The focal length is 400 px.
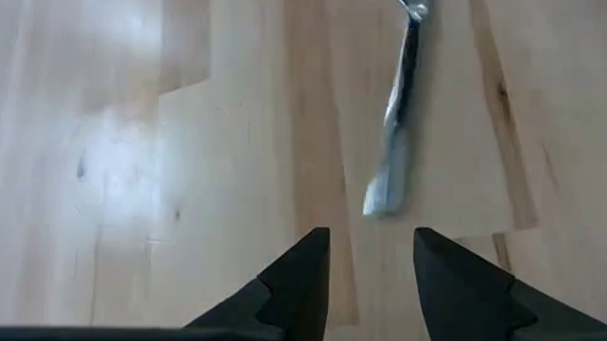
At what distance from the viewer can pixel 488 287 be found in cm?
6.7

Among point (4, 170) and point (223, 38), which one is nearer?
point (223, 38)

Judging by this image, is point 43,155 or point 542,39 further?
point 43,155

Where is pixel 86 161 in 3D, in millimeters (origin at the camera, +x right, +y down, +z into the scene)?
(-157, -6, 303)

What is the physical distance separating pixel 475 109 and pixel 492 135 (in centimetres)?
1.6

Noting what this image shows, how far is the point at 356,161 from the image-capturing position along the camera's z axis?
0.685ft

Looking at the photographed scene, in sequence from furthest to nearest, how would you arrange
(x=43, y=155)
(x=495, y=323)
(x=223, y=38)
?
(x=43, y=155) > (x=223, y=38) > (x=495, y=323)

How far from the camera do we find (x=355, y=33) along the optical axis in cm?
22.9

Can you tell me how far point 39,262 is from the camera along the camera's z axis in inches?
11.68

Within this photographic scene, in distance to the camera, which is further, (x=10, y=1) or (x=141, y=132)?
(x=10, y=1)

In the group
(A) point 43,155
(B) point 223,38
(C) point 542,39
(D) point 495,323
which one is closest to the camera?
(D) point 495,323

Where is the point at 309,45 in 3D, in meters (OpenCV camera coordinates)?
(0.004, -0.076, 0.242)

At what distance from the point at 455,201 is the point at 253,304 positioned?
0.142 meters

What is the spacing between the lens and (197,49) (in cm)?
28.3

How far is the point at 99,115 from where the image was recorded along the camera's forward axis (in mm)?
310

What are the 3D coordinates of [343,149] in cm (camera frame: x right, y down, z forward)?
(2.2, -1.1, 21.4)

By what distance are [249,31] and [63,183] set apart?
0.588 feet

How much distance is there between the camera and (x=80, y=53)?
0.342 metres

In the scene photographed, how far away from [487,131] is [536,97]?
27mm

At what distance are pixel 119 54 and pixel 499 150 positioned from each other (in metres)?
0.284

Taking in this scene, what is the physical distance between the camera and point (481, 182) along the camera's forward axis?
0.585 feet

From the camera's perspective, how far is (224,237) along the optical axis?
233mm

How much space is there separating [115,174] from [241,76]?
11.3 centimetres
